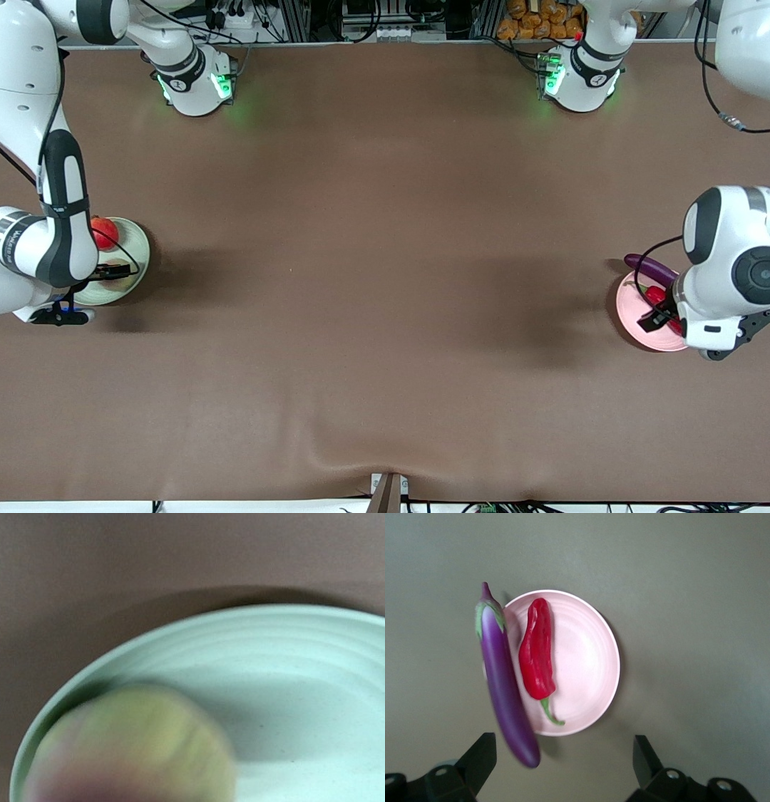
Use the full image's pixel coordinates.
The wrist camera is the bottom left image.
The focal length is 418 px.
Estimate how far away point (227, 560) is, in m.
0.150
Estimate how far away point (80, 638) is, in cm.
16.9
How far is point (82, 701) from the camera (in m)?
0.166
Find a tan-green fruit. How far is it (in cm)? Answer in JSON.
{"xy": [131, 786], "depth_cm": 13.3}
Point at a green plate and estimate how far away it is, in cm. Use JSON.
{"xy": [366, 750], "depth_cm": 18.6}
